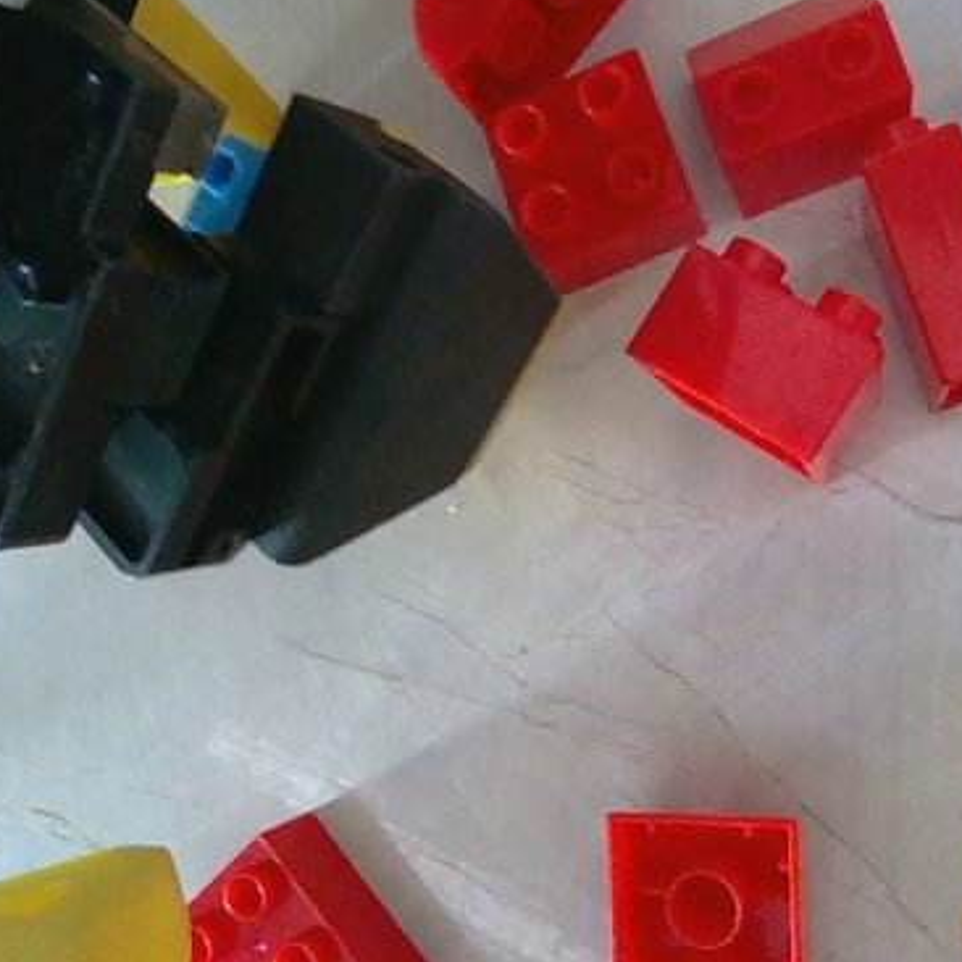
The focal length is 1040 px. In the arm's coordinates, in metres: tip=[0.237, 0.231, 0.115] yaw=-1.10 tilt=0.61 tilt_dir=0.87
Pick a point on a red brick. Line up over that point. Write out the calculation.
Red brick: pixel (705, 960)
Spot straight below the gripper: (716, 746)
Error right in the picture: about 0.000 m
Error up in the picture: about -0.033 m
Picture right, in the arm's axes = (cos(yaw), sin(yaw)) = (cos(-1.10), sin(-1.10)) = (0.454, -0.891)
Picture up, in the arm's axes = (-sin(yaw), cos(yaw)) = (0.891, 0.454)
Move = error right * picture right + error up * picture up = 0.000 * (0.454, -0.891) + (-0.033) * (0.891, 0.454) = (-0.029, -0.015) m
Target = tip + move = (0.237, 0.231) + (-0.029, -0.015) = (0.208, 0.216) m
Distance to move = sqrt((-0.029)^2 + (-0.015)^2) = 0.033 m
Lined up before moving (within 0.02 m)? 0.033 >= 0.02, so no
